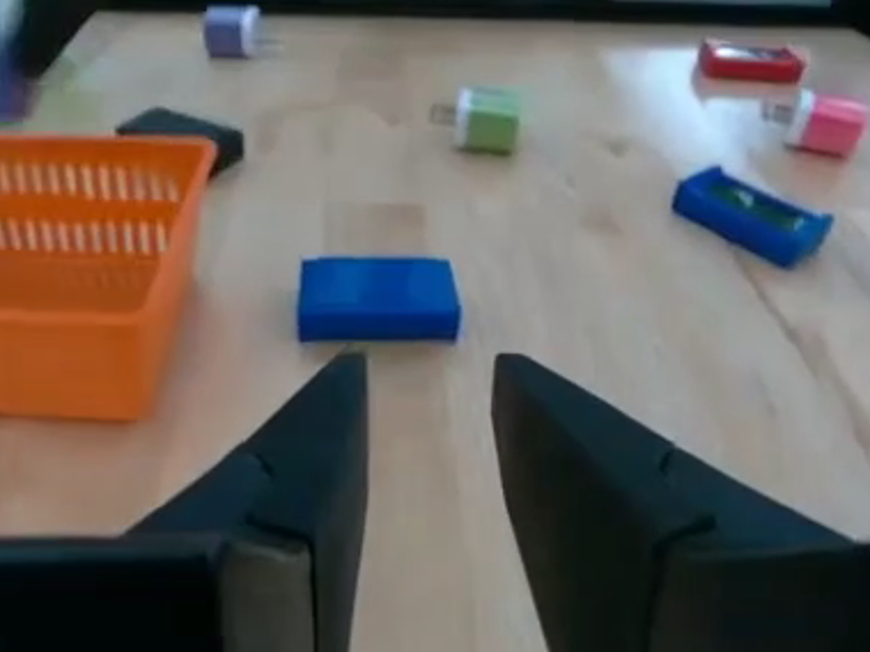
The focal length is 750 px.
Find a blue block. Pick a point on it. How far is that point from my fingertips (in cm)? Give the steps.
Where the fingertips would meet: pixel (428, 380), depth ≈ 11.0 cm
Blue block: pixel (370, 299), depth ≈ 28.5 cm
Ahead = object depth - fingertip depth = 28.5 - 11.0 = 17.5 cm
Right of the fingertips ≈ -0.6 cm
Down from the fingertips ≈ 0.0 cm
Straight-line distance = sqrt(ahead^2 + right^2 + down^2) = sqrt(17.5^2 + (-0.6)^2 + 0.0^2) = 17.5 cm
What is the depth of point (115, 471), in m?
0.237
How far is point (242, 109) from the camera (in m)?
0.453
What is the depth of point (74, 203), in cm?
30.9
